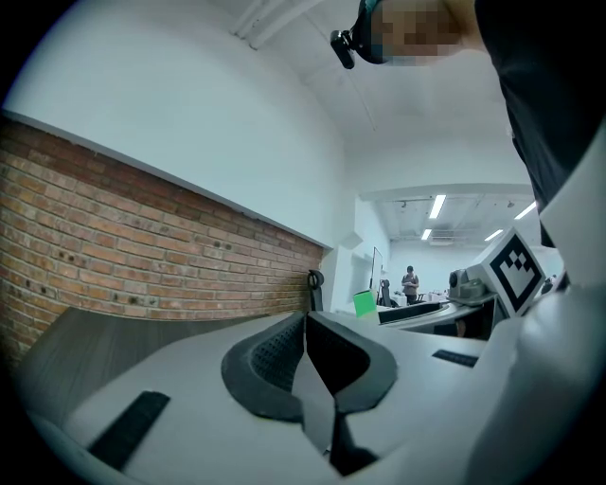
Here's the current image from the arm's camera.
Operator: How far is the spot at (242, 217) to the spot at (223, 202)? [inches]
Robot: 7.1
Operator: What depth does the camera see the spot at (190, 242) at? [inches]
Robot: 24.6
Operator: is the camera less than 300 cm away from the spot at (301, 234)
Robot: Yes.
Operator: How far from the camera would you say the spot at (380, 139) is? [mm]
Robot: 1532
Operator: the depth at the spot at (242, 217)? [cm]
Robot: 86.2
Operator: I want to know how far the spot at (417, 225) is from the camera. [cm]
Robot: 393.6
